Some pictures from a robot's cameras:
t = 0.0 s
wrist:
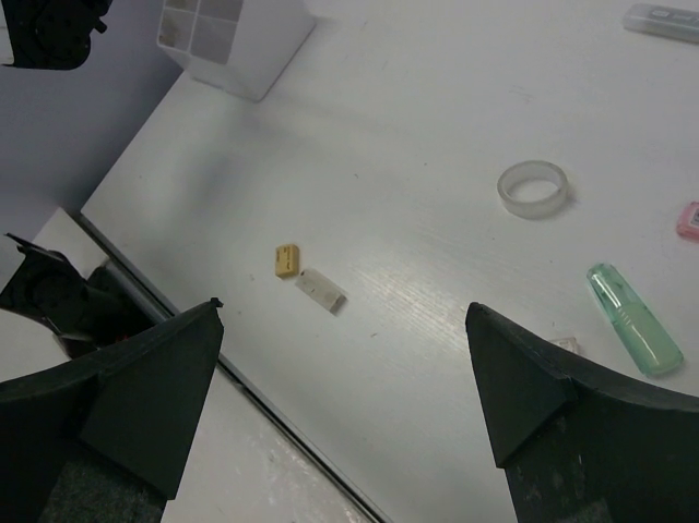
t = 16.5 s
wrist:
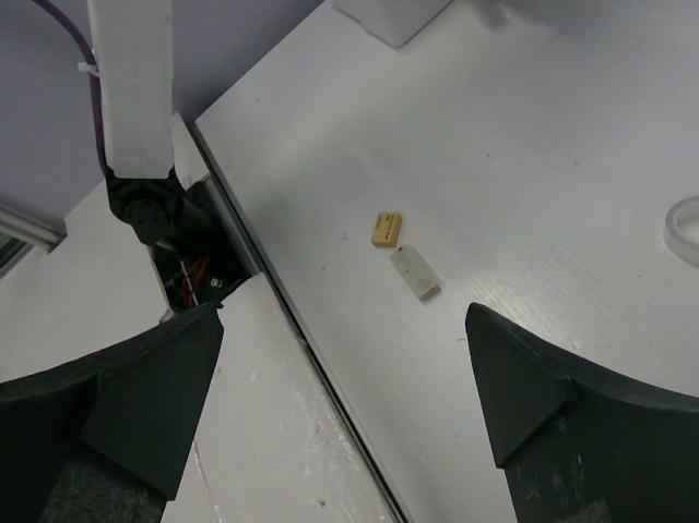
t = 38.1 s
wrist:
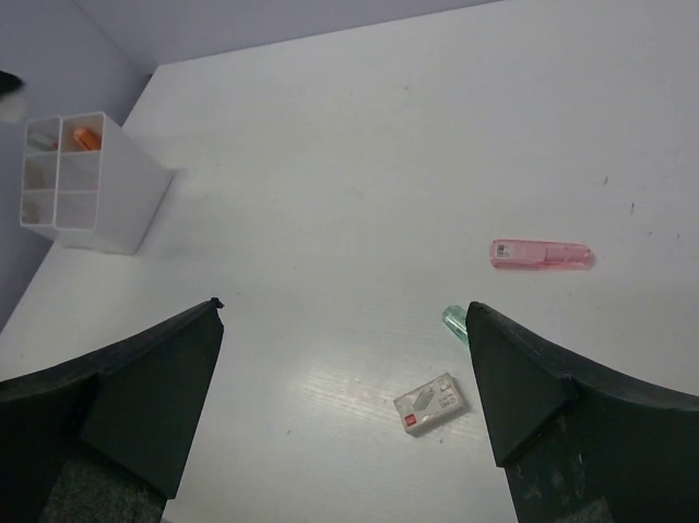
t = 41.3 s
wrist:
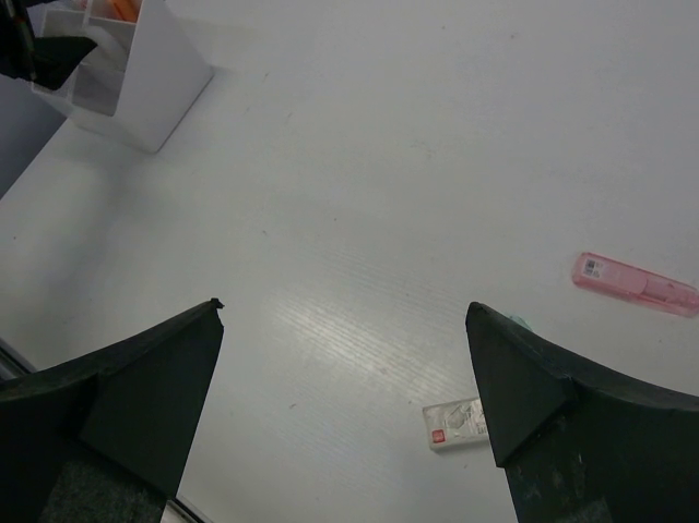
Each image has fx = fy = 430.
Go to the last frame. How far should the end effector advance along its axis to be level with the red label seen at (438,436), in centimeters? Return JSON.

{"estimate_cm": 1.9}

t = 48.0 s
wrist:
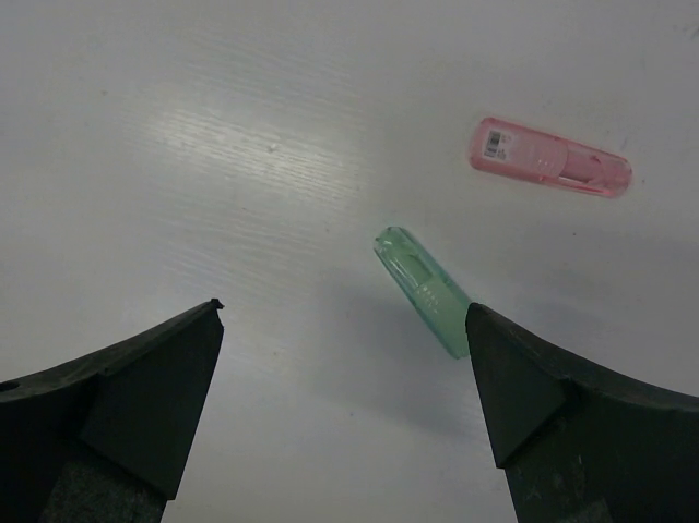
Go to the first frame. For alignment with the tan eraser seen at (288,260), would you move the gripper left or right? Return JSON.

{"estimate": "left"}

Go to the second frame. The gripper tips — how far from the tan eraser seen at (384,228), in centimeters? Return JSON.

{"estimate_cm": 27.2}

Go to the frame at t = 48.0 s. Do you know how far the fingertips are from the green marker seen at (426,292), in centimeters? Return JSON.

{"estimate_cm": 10.1}

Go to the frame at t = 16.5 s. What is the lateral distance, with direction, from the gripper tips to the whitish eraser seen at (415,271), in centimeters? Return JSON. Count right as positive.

{"right_cm": 5.5}

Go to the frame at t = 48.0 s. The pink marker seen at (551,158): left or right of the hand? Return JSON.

{"estimate": "right"}

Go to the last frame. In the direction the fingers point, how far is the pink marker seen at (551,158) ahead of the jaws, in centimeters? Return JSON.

{"estimate_cm": 10.3}

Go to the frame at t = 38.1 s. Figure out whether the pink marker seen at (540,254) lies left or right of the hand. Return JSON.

{"estimate": "right"}

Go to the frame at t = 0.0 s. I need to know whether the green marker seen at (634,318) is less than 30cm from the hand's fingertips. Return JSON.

{"estimate": true}

